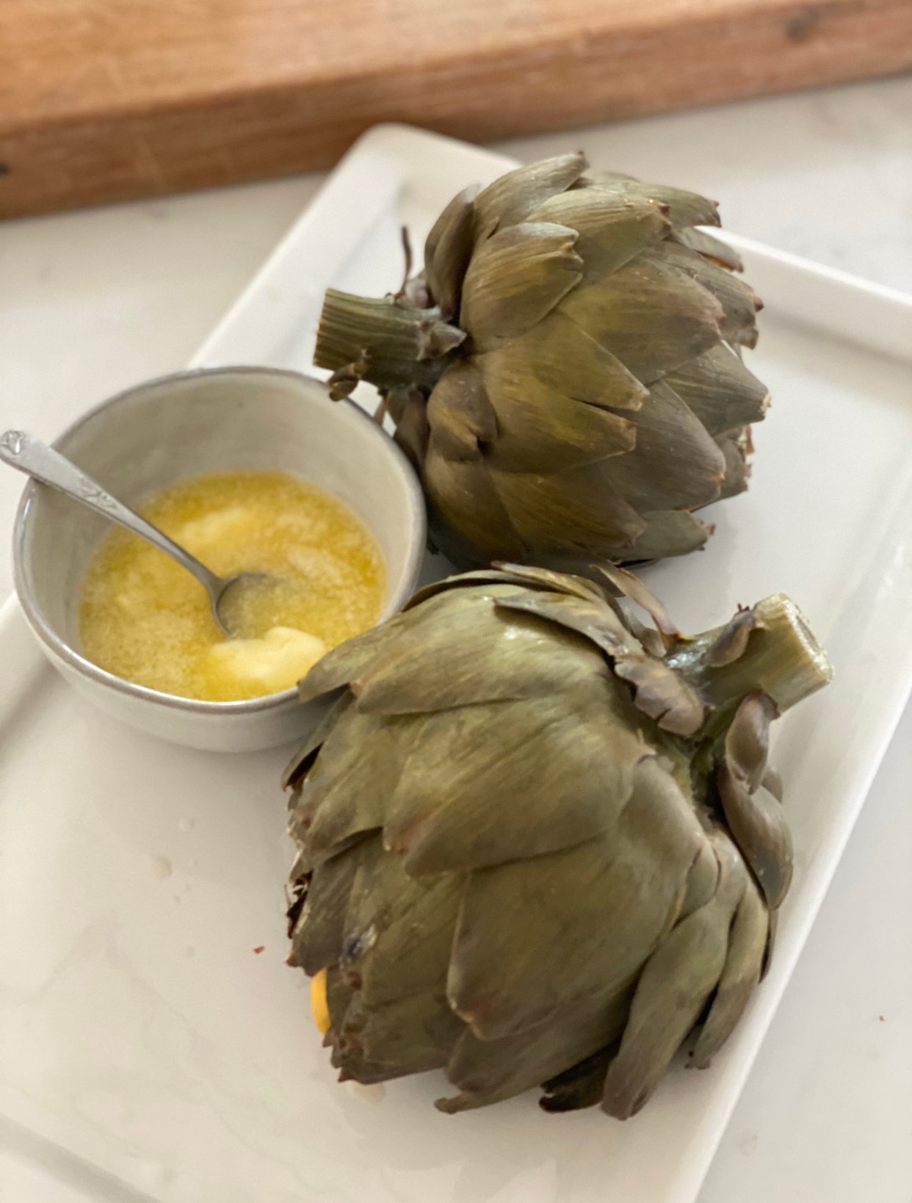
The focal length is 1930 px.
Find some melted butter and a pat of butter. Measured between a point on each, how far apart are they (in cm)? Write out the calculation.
Melted butter: pixel (231, 541), depth ≈ 51.7 cm
Pat of butter: pixel (269, 658), depth ≈ 48.5 cm
Offset across the image ≈ 3.3 cm
Depth offset = 51.7 − 48.5 = 3.2 cm
Distance = √(offset across the image² + depth offset²) = √(3.3² + 3.2²) = 4.6 cm
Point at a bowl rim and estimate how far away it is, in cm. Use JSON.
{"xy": [169, 697], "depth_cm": 45.5}
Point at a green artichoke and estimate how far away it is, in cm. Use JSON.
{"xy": [542, 835], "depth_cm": 40.1}
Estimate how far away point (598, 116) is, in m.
0.646
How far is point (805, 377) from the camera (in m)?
0.565
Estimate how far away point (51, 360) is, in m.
0.594
